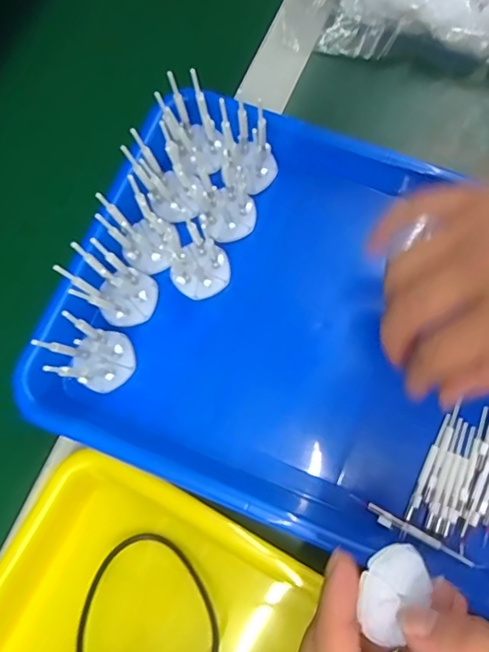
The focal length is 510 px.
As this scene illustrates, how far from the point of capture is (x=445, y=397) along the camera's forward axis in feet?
0.91

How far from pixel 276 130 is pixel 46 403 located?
9.20 inches

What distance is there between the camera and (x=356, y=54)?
1.227 ft

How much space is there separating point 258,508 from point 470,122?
1.015ft

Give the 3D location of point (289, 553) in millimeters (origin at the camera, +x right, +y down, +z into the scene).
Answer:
(26, 130, 294)

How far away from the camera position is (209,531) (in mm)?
303

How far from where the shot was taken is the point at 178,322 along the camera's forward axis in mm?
350

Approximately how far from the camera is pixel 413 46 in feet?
1.20

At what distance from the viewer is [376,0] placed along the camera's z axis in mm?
350

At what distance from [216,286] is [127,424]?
104 mm

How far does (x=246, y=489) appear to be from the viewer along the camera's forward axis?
12.01 inches

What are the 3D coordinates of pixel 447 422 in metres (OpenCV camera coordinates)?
(0.128, 0.060, 0.311)

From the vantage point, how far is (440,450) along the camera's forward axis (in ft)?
1.01

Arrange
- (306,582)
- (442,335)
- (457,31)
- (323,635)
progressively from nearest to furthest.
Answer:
(323,635), (442,335), (306,582), (457,31)

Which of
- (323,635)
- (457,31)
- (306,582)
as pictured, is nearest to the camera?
(323,635)

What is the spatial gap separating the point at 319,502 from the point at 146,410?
0.405 ft

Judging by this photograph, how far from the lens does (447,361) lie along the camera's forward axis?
24.4 cm

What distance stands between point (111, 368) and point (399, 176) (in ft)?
0.75

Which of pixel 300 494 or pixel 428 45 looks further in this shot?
pixel 428 45

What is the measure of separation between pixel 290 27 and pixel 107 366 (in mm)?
287

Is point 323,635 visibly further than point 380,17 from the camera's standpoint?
No

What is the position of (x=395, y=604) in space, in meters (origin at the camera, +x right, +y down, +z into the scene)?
(0.062, 0.114, 0.208)
